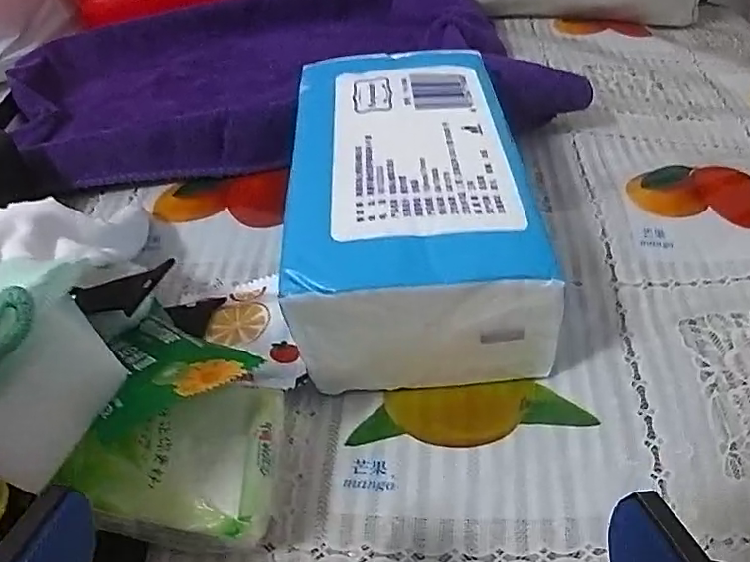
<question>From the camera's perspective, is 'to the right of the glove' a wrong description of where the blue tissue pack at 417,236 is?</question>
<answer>No</answer>
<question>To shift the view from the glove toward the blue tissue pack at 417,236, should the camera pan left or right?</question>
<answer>Right</answer>
